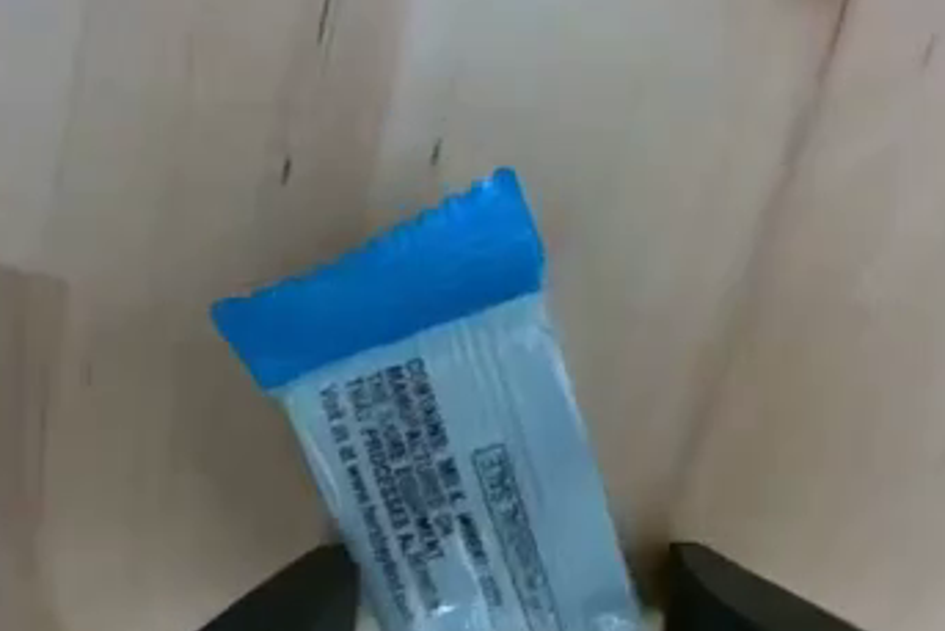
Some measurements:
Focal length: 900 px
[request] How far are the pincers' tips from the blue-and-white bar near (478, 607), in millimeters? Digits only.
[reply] 17
